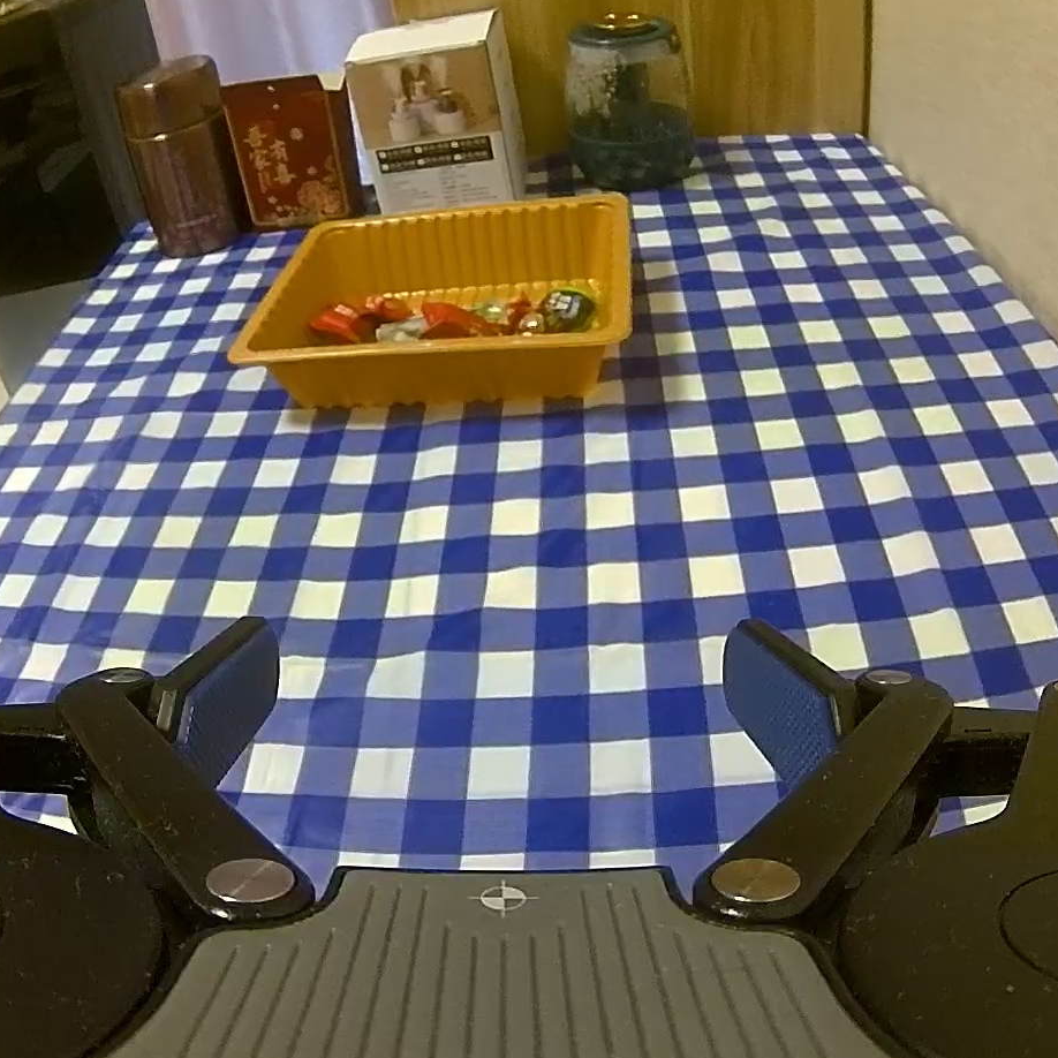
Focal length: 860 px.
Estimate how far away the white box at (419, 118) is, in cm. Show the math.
Actual size: about 15.2 cm
Opposite edges: (357, 129), (516, 102)
Size in pixels = sqrt((516 - 357)^2 + (129 - 102)^2) = 161 px
Depth = focal length * actual size / size in pixels = 860 * 15.2 / 161 = 81.2 cm
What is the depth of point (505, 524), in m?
0.50
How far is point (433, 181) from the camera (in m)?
0.80
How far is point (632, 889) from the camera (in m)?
0.06
